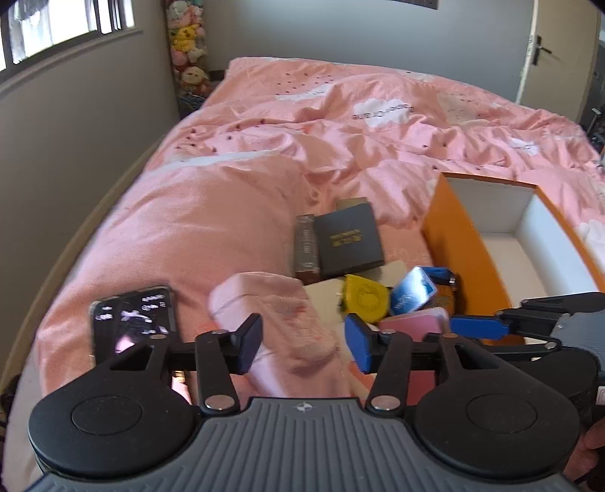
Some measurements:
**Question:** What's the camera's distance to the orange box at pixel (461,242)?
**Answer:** Approximately 31.4 cm.

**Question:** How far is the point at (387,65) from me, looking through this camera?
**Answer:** Approximately 162.2 cm.

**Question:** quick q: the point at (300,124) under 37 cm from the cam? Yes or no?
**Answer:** No.

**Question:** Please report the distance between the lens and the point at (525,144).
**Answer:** Approximately 67.9 cm.

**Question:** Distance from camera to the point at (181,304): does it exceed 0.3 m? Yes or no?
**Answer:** No.

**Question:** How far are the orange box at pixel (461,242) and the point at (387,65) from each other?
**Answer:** Approximately 189.9 cm.

